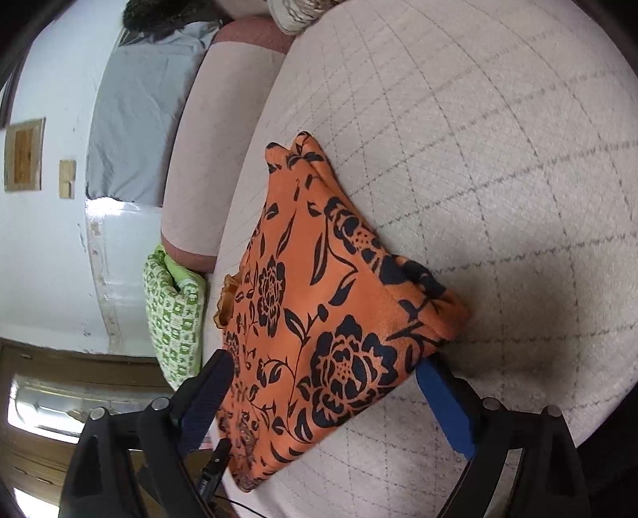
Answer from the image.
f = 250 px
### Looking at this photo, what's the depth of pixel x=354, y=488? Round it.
0.12 m

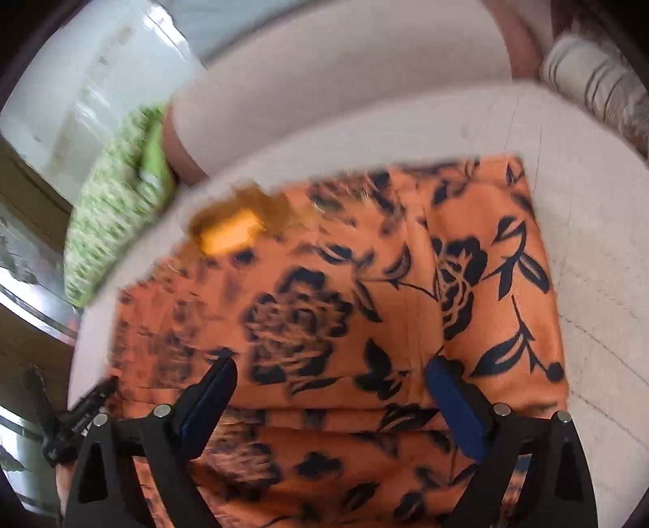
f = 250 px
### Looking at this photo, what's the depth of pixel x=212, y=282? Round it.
0.20 m

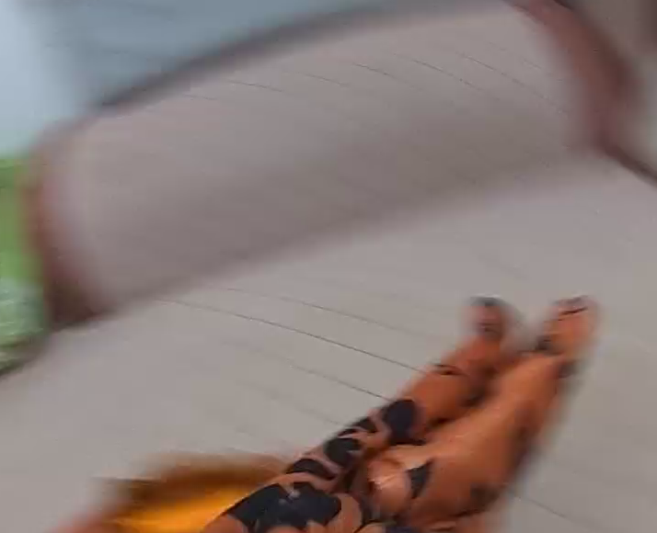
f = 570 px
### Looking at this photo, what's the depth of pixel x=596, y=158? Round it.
0.62 m

